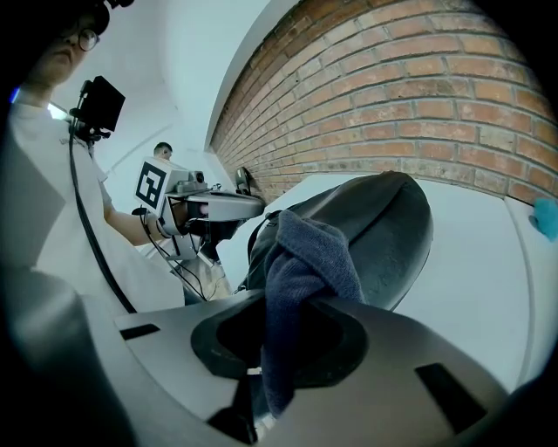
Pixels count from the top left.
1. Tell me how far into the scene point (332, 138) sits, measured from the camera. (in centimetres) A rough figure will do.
Around 47 centimetres
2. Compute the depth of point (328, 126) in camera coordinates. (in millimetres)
Around 442 millimetres
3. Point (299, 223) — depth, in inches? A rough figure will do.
Around 4 inches
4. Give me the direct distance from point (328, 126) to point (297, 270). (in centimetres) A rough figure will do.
Around 58 centimetres
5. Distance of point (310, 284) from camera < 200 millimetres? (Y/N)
Y
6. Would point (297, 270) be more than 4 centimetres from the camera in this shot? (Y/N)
Y
